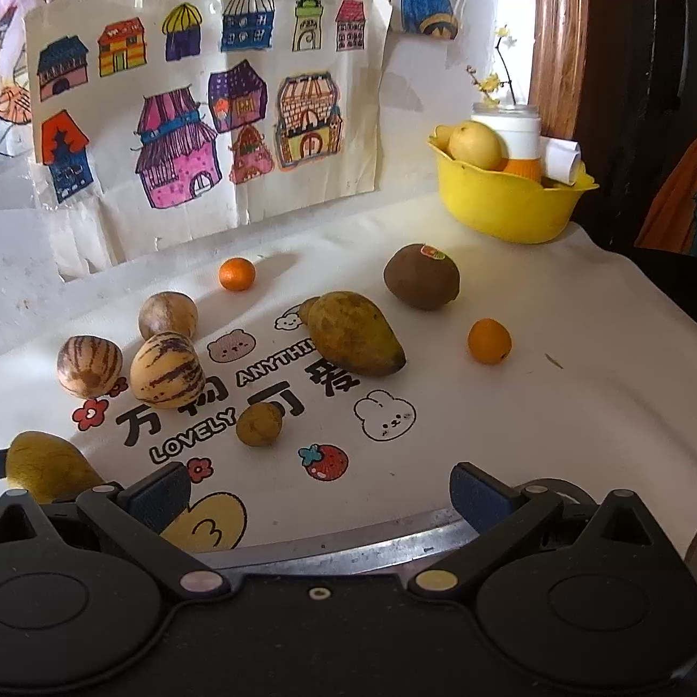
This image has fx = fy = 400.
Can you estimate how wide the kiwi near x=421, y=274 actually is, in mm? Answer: Probably around 62 millimetres.
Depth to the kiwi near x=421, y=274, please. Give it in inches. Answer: I'd say 12.4 inches.
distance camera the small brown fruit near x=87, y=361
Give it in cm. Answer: 25.1 centimetres from the camera.
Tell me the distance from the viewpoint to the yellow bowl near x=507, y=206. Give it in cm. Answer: Looks like 36.6 centimetres.
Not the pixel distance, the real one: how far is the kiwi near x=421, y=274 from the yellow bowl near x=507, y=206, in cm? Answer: About 15.8 centimetres apart.
